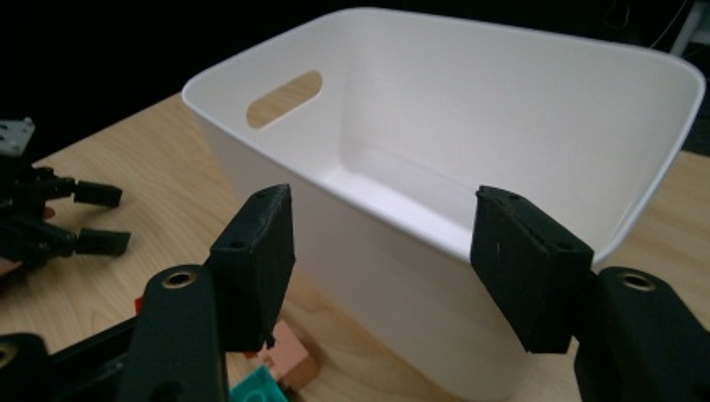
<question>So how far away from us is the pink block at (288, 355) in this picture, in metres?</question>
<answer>about 0.219 m</answer>
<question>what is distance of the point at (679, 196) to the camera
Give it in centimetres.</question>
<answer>about 30.9 cm</answer>
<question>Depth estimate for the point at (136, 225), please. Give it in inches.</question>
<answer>about 14.6 in</answer>
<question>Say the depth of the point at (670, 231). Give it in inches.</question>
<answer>about 11.2 in</answer>
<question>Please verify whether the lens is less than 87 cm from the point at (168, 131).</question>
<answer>yes</answer>
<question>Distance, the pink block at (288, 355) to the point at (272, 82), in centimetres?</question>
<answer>about 20.5 cm</answer>
